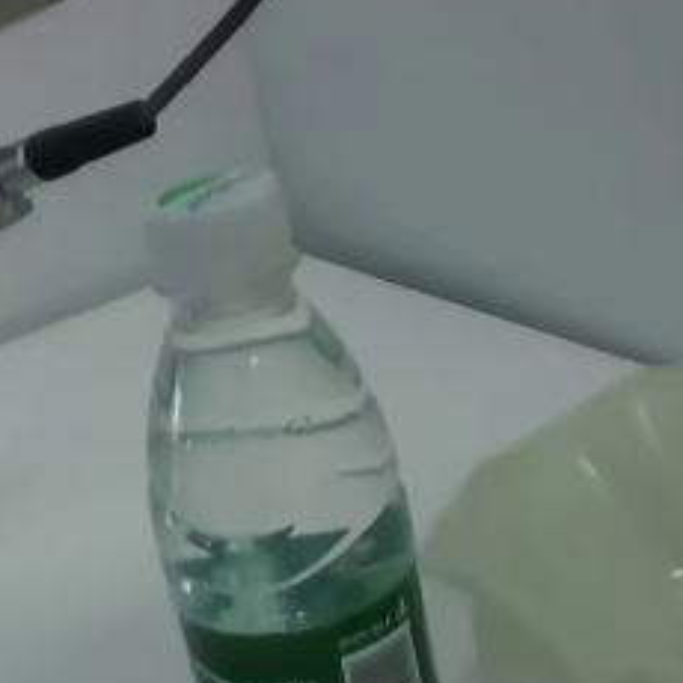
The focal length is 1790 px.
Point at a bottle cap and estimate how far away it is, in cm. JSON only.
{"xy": [224, 227], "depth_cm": 37.6}
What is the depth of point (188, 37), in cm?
88.6
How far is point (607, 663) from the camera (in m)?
0.471
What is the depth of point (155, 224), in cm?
38.0
